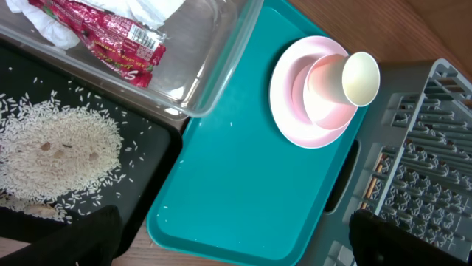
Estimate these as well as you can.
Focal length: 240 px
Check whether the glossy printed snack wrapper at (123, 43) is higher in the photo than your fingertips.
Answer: Yes.
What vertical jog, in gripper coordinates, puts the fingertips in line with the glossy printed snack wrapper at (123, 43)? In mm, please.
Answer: The TCP, moving up or down in the end effector's frame to center on the glossy printed snack wrapper at (123, 43), needs to go 45 mm up.
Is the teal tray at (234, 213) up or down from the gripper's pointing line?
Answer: In the end effector's frame, the vertical direction toward the teal tray at (234, 213) is down.
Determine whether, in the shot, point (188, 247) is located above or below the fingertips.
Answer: Point (188, 247) appears below the fingertips in the shot.
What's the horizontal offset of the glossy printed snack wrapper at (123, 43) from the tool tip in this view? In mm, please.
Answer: The arm's lateral step to align the jaws with the glossy printed snack wrapper at (123, 43) is 129 mm left.
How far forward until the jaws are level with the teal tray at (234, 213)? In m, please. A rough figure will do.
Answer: Along where the gripper points, the separation between its tips and the teal tray at (234, 213) is 0.23 m.
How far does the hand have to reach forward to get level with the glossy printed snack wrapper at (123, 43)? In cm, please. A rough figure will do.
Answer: The approach depth from the fingertips to the glossy printed snack wrapper at (123, 43) is about 22 cm.
